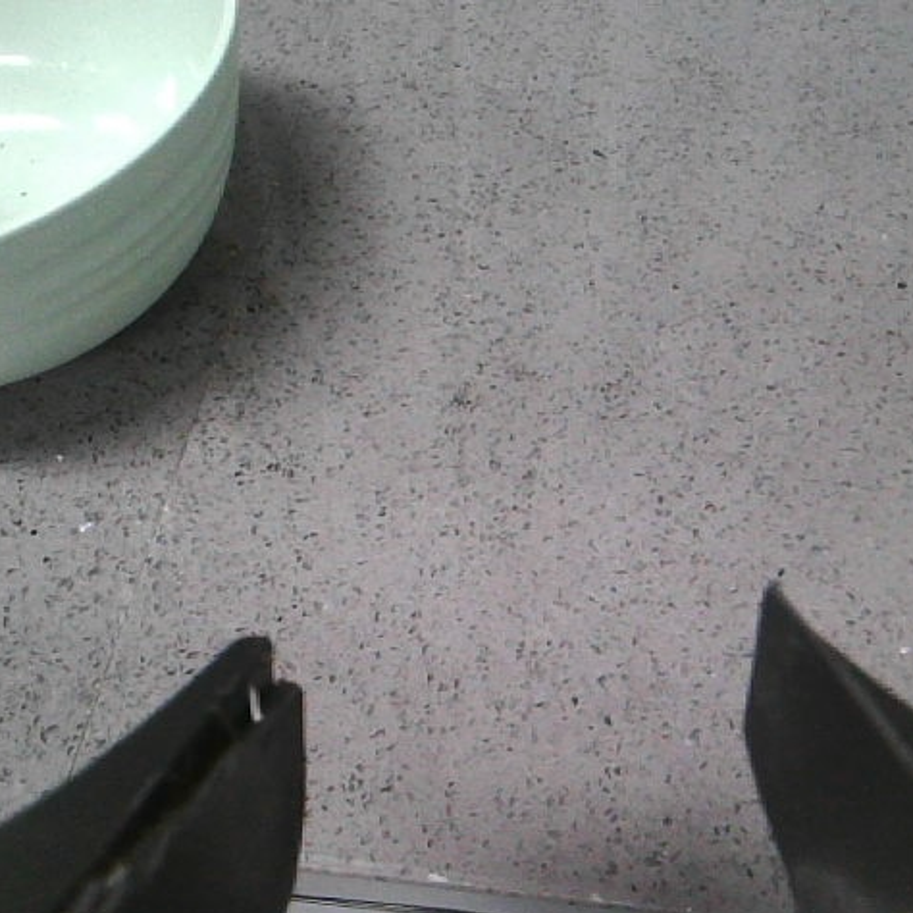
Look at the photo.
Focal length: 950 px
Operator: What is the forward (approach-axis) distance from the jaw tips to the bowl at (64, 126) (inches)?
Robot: 11
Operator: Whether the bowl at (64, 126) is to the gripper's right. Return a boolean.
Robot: False
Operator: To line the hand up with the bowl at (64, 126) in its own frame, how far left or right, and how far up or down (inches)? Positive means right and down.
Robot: (-6, -2)
